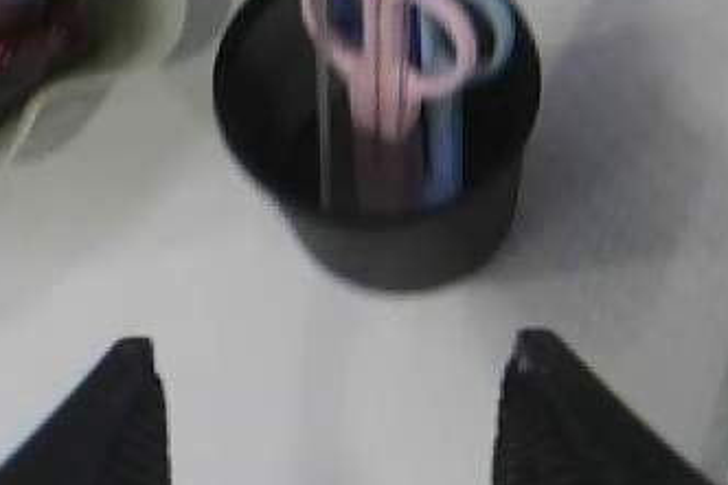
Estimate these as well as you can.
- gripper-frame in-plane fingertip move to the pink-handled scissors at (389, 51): right 1 inch / down 1 inch
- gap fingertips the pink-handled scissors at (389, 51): 7 inches
